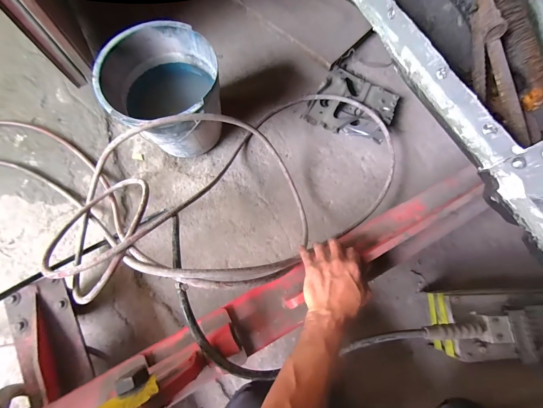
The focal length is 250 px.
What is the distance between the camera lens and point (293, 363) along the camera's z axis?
12.55 inches

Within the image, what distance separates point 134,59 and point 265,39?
1.503 feet

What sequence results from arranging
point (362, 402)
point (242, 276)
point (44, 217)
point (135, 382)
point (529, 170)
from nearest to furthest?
1. point (529, 170)
2. point (135, 382)
3. point (242, 276)
4. point (362, 402)
5. point (44, 217)

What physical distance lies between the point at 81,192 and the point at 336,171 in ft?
2.458

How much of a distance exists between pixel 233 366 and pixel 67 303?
15.86 inches

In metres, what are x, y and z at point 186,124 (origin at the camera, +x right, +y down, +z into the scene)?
(-0.191, -0.179, 0.553)

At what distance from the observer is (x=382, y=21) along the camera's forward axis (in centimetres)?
21.9

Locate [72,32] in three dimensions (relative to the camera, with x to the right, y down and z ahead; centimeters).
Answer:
(-54.8, -47.2, 67.6)

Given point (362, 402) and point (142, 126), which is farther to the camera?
point (362, 402)

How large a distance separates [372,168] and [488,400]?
0.698m

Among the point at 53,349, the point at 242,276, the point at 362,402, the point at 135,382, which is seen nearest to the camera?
the point at 135,382

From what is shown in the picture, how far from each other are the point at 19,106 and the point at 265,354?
107.7 cm

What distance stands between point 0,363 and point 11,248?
0.276 metres

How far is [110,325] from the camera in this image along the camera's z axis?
61.2cm

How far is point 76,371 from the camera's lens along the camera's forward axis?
1.581 feet

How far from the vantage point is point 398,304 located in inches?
25.48

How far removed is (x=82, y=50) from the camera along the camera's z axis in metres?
0.706

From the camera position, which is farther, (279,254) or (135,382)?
(279,254)

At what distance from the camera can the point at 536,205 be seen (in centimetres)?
17.4

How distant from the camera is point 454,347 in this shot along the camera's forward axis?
536mm

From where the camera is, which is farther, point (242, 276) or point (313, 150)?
point (313, 150)

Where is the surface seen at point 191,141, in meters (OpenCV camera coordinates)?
(-0.210, -0.163, 0.642)

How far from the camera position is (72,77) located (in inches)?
27.84
